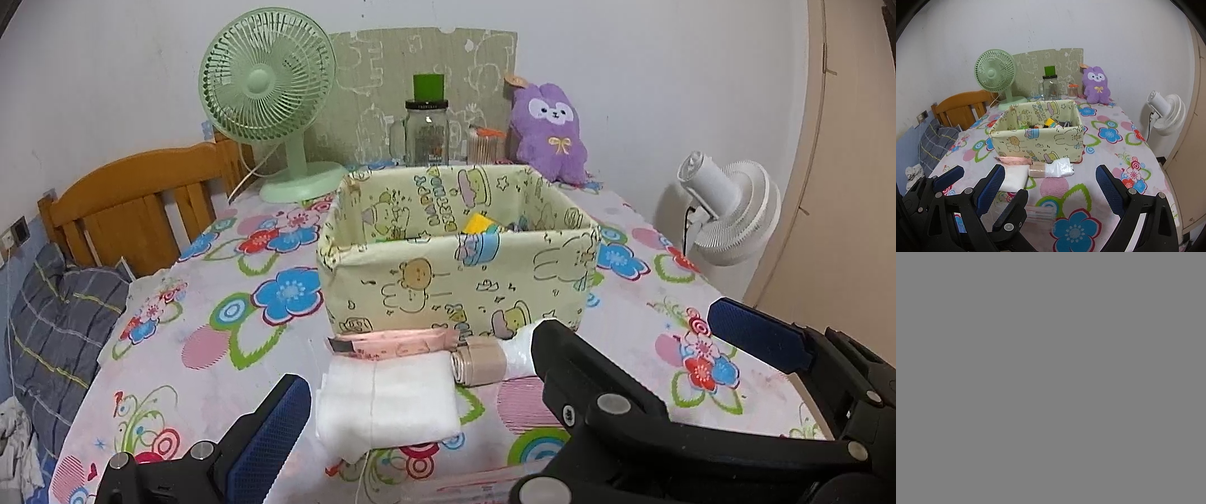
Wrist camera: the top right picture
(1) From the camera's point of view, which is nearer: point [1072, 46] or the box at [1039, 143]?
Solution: the box at [1039, 143]
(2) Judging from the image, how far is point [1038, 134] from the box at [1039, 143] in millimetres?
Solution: 23 mm
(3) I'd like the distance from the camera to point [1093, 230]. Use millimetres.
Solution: 136 mm
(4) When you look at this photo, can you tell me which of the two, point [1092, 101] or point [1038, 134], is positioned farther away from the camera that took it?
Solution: point [1092, 101]
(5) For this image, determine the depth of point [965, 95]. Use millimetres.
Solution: 716 mm
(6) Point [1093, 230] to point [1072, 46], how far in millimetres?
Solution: 738 mm
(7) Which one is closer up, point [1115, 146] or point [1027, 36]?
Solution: point [1115, 146]
